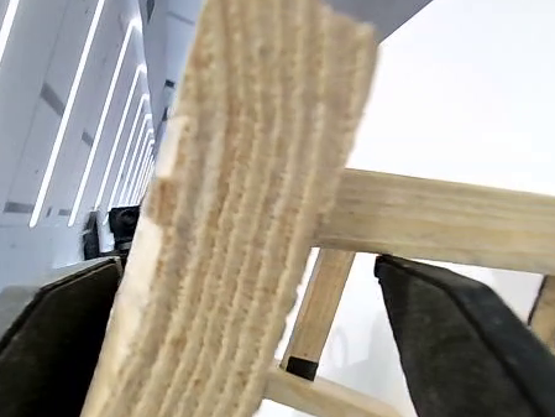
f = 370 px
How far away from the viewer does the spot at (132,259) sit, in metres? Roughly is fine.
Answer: 0.07 metres.
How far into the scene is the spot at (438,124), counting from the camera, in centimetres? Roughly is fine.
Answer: Somewhere near 40 centimetres.
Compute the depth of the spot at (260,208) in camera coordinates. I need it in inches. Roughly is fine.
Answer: It's 3 inches away.
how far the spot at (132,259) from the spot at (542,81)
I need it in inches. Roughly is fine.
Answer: 13 inches or so.
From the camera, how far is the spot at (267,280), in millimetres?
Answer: 69 millimetres or so.
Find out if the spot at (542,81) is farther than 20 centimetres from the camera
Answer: Yes.
